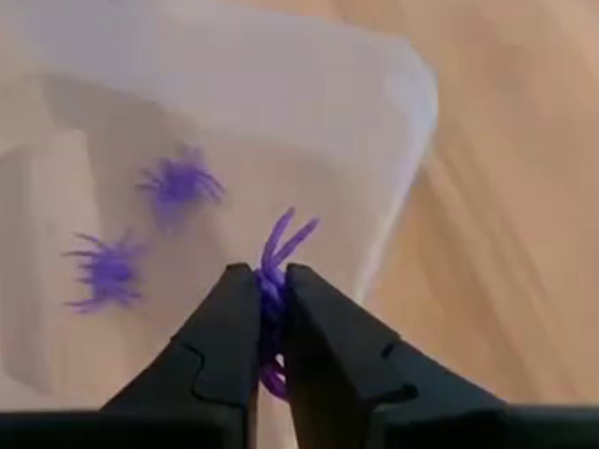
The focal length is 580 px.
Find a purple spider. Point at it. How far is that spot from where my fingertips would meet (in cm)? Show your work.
Where the fingertips would meet: pixel (278, 289), depth ≈ 10.9 cm
Purple spider: pixel (179, 184), depth ≈ 20.7 cm
Forward = object depth − fingertip depth = 20.7 − 10.9 = 9.8 cm
Right of the fingertips ≈ -2.6 cm
Down from the fingertips ≈ -2.1 cm
Distance = √(forward² + right² + down²) = √(9.8² + (-2.6)² + (-2.1)²) = 10.4 cm
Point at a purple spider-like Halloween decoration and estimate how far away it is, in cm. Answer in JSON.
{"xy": [272, 280], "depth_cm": 10.5}
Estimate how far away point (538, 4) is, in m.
0.201
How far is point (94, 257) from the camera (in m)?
0.204
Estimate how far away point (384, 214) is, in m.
0.186
